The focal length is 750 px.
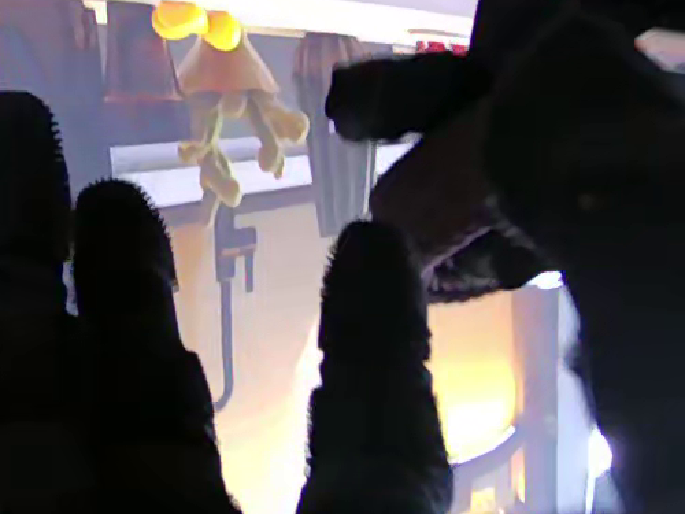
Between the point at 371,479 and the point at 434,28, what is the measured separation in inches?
30.46

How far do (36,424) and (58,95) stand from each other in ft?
1.363

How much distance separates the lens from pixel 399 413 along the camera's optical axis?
125 mm

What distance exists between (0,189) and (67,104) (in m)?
0.407

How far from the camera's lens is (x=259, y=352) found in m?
0.639

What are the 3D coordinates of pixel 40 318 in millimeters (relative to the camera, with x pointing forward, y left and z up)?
(85, 36, -8)

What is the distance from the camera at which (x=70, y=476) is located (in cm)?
8.2

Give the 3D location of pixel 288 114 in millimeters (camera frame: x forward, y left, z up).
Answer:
(649, 48, 123)

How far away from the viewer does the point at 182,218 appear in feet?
1.810

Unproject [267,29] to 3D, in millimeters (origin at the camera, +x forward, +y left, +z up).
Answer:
(617, 62, 189)

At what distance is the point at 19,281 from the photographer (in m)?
0.084

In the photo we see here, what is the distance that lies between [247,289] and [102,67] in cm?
22.4

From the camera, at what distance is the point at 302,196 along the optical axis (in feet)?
2.203

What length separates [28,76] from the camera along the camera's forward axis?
43.1 cm

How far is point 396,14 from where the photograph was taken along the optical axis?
769mm

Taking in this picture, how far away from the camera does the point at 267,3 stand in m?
0.611

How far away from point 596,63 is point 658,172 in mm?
12
